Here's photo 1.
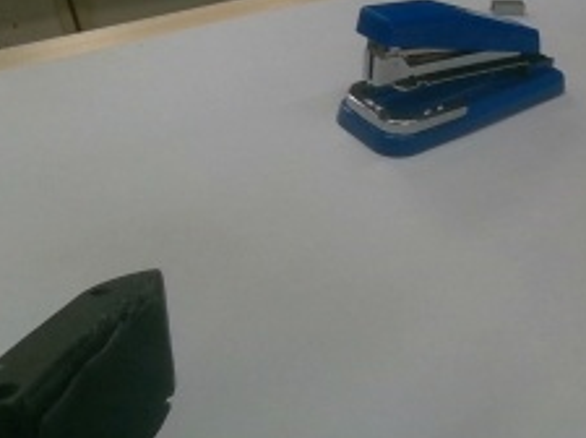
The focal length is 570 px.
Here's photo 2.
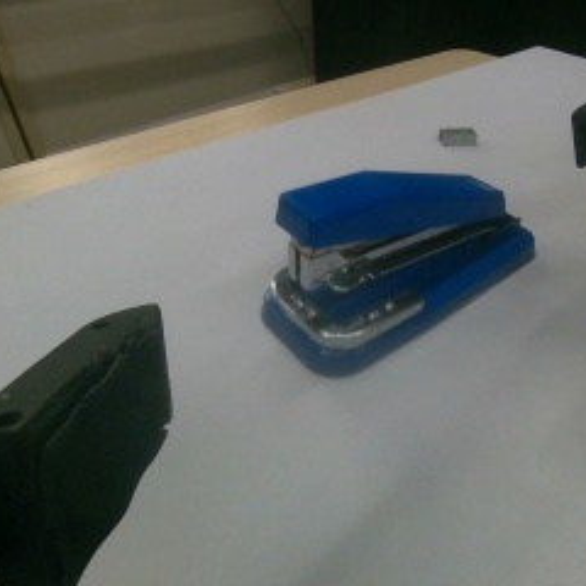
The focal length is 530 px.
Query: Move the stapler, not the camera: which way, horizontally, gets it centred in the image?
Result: left
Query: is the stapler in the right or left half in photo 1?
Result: right
